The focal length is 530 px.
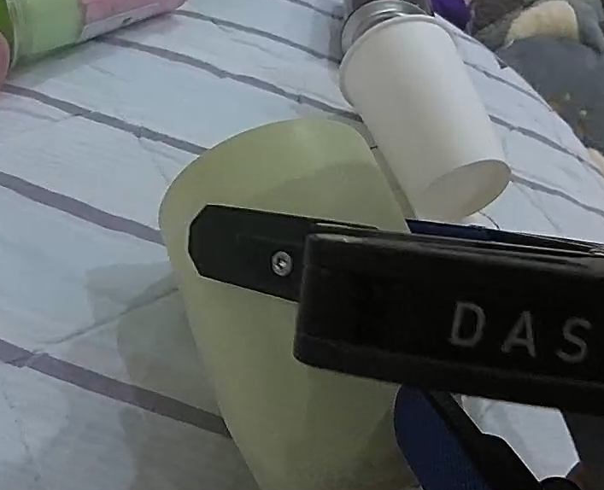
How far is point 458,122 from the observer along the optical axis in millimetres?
230

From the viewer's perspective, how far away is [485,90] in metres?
0.375

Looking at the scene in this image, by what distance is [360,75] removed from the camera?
0.854 ft

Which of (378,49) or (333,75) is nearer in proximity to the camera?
(378,49)

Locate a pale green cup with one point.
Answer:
(288, 352)

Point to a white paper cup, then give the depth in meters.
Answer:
[425,113], 0.234 meters

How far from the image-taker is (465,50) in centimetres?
41.1

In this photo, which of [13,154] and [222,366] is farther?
[13,154]

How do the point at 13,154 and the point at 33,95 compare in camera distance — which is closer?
the point at 13,154

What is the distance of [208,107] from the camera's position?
0.264 meters

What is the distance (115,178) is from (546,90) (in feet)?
2.553

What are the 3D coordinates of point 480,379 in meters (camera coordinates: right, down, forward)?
(0.024, 0.017, 0.066)

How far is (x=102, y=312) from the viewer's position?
17.5 centimetres

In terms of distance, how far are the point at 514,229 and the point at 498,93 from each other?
0.491ft

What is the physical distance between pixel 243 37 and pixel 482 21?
798mm

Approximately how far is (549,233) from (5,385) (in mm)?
285

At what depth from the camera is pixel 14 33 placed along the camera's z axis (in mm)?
210

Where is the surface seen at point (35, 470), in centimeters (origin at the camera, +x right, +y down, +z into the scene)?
(-7.6, 6.9, 13.3)

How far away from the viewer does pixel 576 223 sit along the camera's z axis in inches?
11.98
